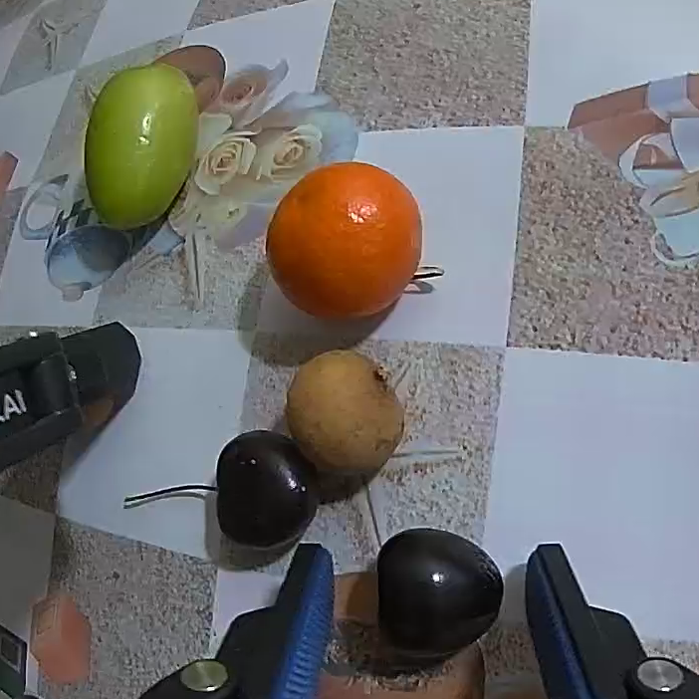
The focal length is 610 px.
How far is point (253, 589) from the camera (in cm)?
14.5
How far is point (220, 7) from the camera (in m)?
0.19
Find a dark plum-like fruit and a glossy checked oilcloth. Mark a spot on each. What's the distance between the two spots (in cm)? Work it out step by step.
Dark plum-like fruit: at (439, 600), depth ≈ 11.4 cm
Glossy checked oilcloth: at (625, 417), depth ≈ 13.0 cm
Difference in the image plane ≈ 5.5 cm
Depth difference = 13.0 - 11.4 = 1.6 cm
Straight-line distance = √(difference in the image plane² + depth difference²) = √(5.5² + 1.6²) = 5.7 cm
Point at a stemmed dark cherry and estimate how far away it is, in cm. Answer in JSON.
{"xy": [264, 487], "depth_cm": 12.9}
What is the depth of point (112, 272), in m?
0.18
